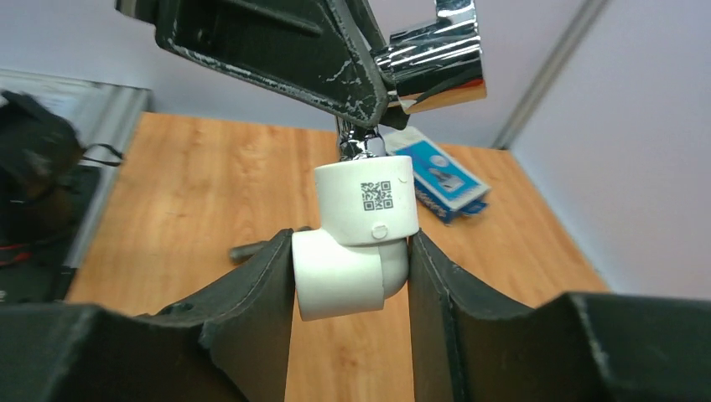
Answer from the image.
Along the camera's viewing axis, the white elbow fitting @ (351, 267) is 12.5 cm out.
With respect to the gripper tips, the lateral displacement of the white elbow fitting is 0.6 cm to the right.
